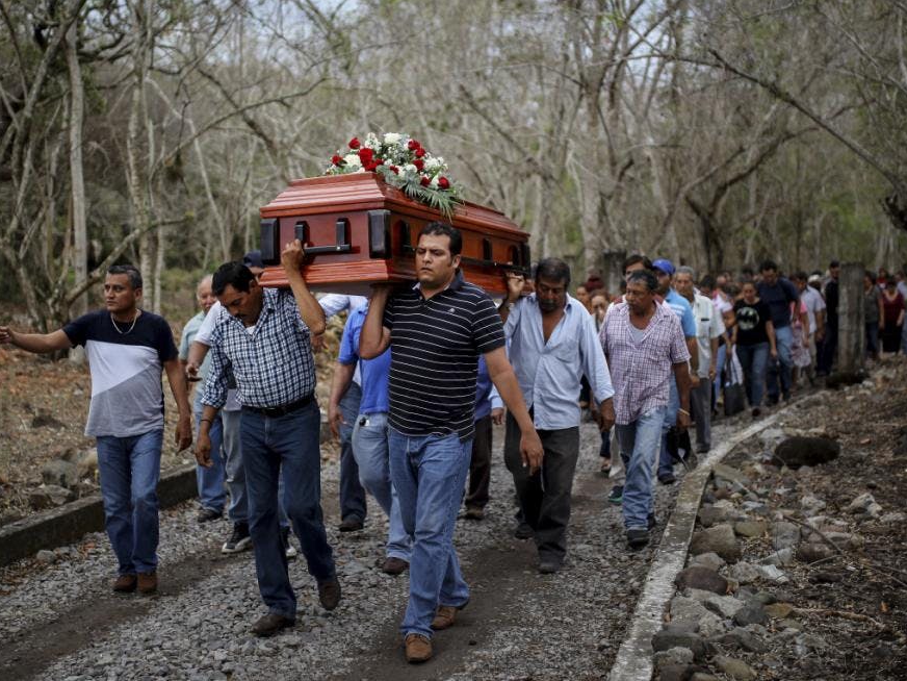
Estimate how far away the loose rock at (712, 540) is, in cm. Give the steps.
Opposite edges: (690, 546), (740, 546)
Actual size ≈ 33.1 cm
Size in the image = 740 - 690 = 50 px
Focal length ≈ 1100 px
Depth = focal length * actual size / size in the image = 1100 * 33.1 / 50 = 728.2 cm
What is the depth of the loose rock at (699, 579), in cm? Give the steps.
Opposite edges: (679, 575), (728, 583)
Actual size ≈ 28.4 cm
Size in the image = sqrt((728 - 679)^2 + (583 - 575)^2) = 50 px
Depth = focal length * actual size / size in the image = 1100 * 28.4 / 50 = 624.8 cm
